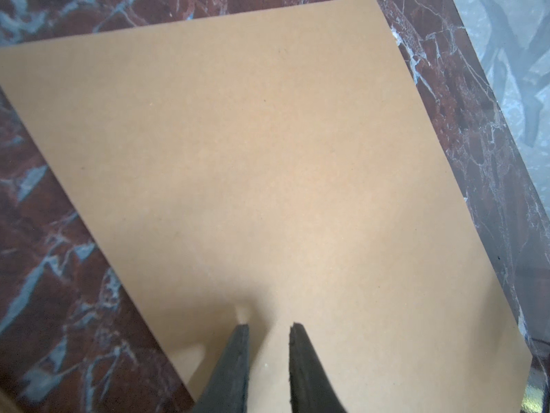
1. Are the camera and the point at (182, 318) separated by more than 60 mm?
Yes
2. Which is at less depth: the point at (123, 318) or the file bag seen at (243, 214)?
Closer: the point at (123, 318)
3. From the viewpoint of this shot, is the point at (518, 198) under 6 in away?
No
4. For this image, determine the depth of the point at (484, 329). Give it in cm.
The depth is 20.5 cm.
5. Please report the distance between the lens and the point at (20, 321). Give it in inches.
About 2.7 in.
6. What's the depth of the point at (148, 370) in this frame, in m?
About 0.082 m.
